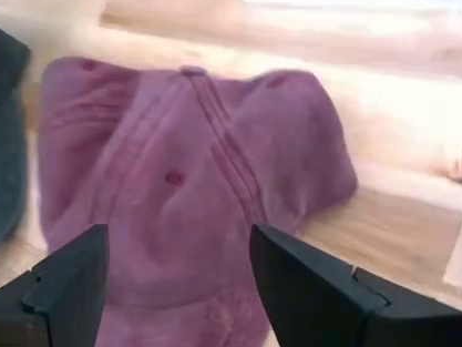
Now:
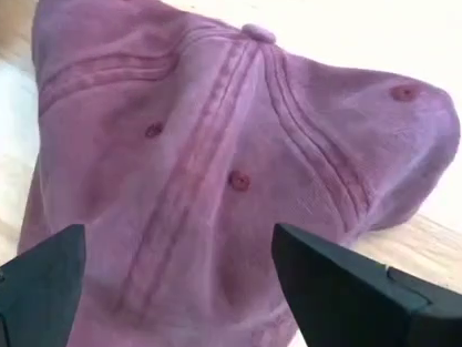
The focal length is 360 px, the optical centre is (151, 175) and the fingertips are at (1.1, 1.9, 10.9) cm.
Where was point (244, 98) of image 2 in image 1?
[169, 115]
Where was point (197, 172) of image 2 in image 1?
[124, 168]
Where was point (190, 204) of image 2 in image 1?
[118, 191]
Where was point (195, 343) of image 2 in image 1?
[149, 311]
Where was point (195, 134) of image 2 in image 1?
[124, 144]
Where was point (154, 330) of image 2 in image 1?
[119, 303]
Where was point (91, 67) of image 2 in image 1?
[63, 115]
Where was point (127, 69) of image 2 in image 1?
[91, 113]
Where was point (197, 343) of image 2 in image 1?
[151, 311]
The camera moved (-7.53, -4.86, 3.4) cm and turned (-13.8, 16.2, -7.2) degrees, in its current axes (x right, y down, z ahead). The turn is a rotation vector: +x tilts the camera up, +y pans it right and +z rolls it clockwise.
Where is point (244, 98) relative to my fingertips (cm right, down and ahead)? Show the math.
In image 1: (169, 115)
Lens distortion: small
Without the rotation = (169, 115) rotated by (13.8, -16.2, 7.2) degrees = (77, 13)
Disparity in x = 77 − 244 = -167 px
Pixels from centre = 77 − 151 = -74 px
Depth = (focal length × move right − pixels from centre × move ahead) / disparity = (360 × (-7.53) − (-74) × 3.4) / (-167) = (-2710.8 − (-251.6)) / (-167) = -2459.2 / (-167) = 14.7 cm
Right of the camera = (x − centre x) × depth / focal length = (244 − 151) × 14.7 / 360 = 3.8 cm
Down from the camera = (y − centre y) × depth / focal length = (98 − 175) × 14.7 / 360 = -3.1 cm
Offset = (right, down, depth) − fingertips = (3.8, -3.1, 14.7) − (1.1, 1.9, 10.9) = (2.7, -5.0, 3.8) cm
Between the fingers? no
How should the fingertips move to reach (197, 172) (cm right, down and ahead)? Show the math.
In image 1: (124, 168)
Lens distortion: small
Without the rotation = (124, 168) rotated by (13.8, -16.2, 7.2) degrees = (20, 65)
Disparity in x = 20 − 197 = -177 px
Pixels from centre = 20 − 151 = -131 px
Depth = (focal length × move right − pixels from centre × move ahead) / disparity = (360 × (-7.53) − (-131) × 3.4) / (-177) = (-2710.8 − (-445.4)) / (-177) = -2265.4 / (-177) = 12.8 cm
Right of the camera = (x − centre x) × depth / focal length = (197 − 151) × 12.8 / 360 = 1.6 cm
Down from the camera = (y − centre y) × depth / focal length = (172 − 175) × 12.8 / 360 = -0.1 cm
Offset = (right, down, depth) − fingertips = (1.6, -0.1, 12.8) − (1.1, 1.9, 10.9) = (0.5, -2.0, 1.9) cm
Between the fingers? no
